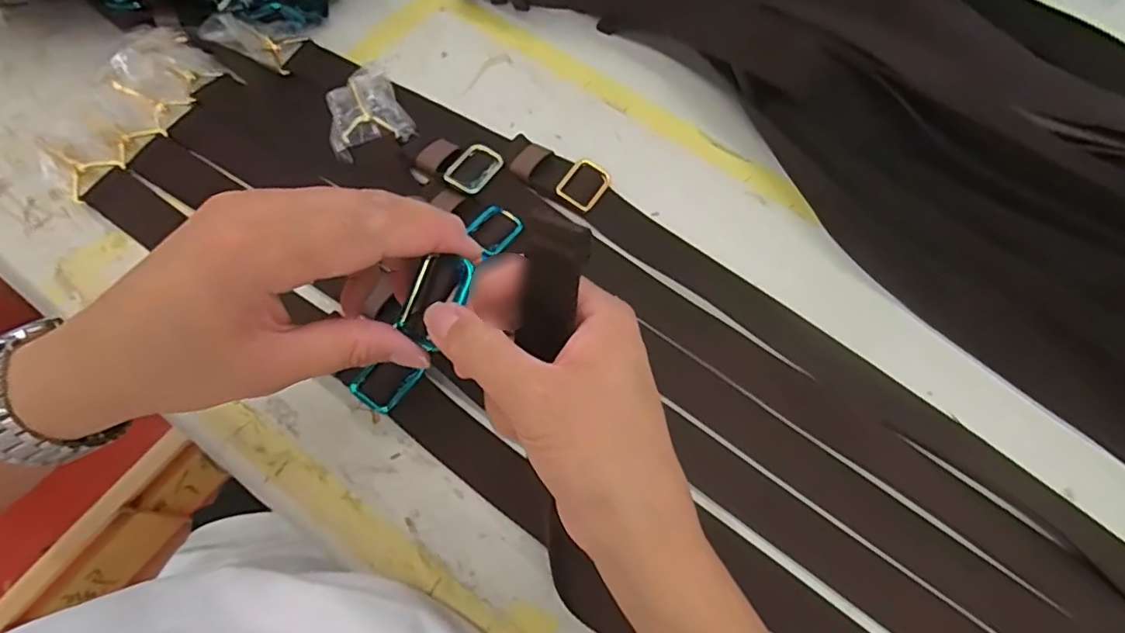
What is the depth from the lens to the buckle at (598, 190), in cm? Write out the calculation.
Edges: (598, 165), (569, 203)
Real size parallel to the image plane: about 3.7 cm
Size in pixels = sqrt((598 - 569)^2 + (203 - 165)^2) = 48 px
Focal length: about 600 px
Depth = focal length * real size / size in pixels = 600 * 3.7 / 48 = 46.2 cm
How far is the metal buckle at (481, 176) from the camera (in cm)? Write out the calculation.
Edges: (492, 149), (454, 189)
Real size parallel to the image plane: about 4.2 cm
Size in pixels = sqrt((492 - 454)^2 + (189 - 149)^2) = 55 px
Depth = focal length * real size / size in pixels = 600 * 4.2 / 55 = 45.8 cm
